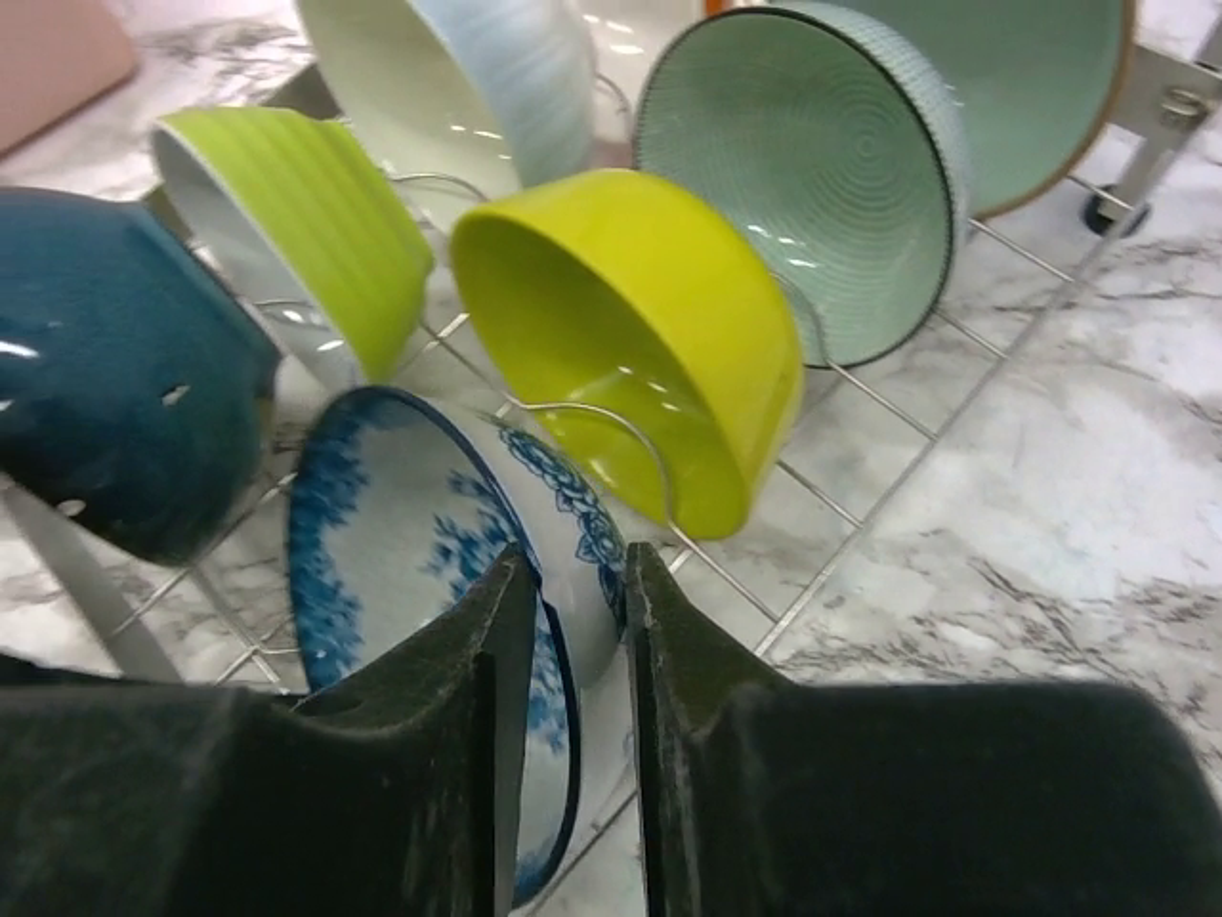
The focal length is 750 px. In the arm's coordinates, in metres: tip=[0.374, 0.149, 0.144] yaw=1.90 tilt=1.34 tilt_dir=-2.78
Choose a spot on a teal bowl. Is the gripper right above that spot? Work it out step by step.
Teal bowl: at (799, 115)
Where the gripper would land: (587, 562)
Offset right in the picture ~ 0.060 m
Offset up in the picture ~ 0.145 m
Picture right, in the arm's axes = (cos(yaw), sin(yaw)) = (cos(1.90), sin(1.90)) = (-0.323, 0.946)
Picture up, in the arm's axes = (-sin(yaw), cos(yaw)) = (-0.946, -0.323)
Move = offset right * picture right + offset up * picture up = 0.060 * (-0.323, 0.946) + 0.145 * (-0.946, -0.323) = (-0.157, 0.010) m
New position = tip + move = (0.374, 0.149) + (-0.157, 0.010) = (0.217, 0.159) m
Distance to move = sqrt((-0.157)**2 + 0.010**2) = 0.157 m
Lined up (within 0.02 m)? 0.157 >= 0.02, so no
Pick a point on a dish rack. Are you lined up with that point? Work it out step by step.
Dish rack: at (1169, 100)
Where the gripper would land: (587, 562)
Offset right in the picture ~ 0.185 m
Offset up in the picture ~ 0.166 m
Picture right, in the arm's axes = (cos(yaw), sin(yaw)) = (cos(1.90), sin(1.90)) = (-0.323, 0.946)
Picture up, in the arm's axes = (-sin(yaw), cos(yaw)) = (-0.946, -0.323)
Move = offset right * picture right + offset up * picture up = 0.185 * (-0.323, 0.946) + 0.166 * (-0.946, -0.323) = (-0.217, 0.121) m
New position = tip + move = (0.374, 0.149) + (-0.217, 0.121) = (0.157, 0.270) m
Distance to move = sqrt((-0.217)**2 + 0.121**2) = 0.248 m
Lined up (within 0.02 m)? 0.248 >= 0.02, so no
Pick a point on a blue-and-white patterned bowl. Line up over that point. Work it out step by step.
Blue-and-white patterned bowl: at (413, 488)
Where the gripper would land: (587, 562)
Offset right in the picture ~ -0.050 m
Offset up in the picture ~ 0.031 m
Picture right, in the arm's axes = (cos(yaw), sin(yaw)) = (cos(1.90), sin(1.90)) = (-0.323, 0.946)
Picture up, in the arm's axes = (-sin(yaw), cos(yaw)) = (-0.946, -0.323)
Move = offset right * picture right + offset up * picture up = -0.050 * (-0.323, 0.946) + 0.031 * (-0.946, -0.323) = (-0.013, -0.057) m
New position = tip + move = (0.374, 0.149) + (-0.013, -0.057) = (0.361, 0.092) m
Distance to move = sqrt((-0.013)**2 + (-0.057)**2) = 0.058 m
Lined up already (within 0.02 m)? 0.058 >= 0.02, so no
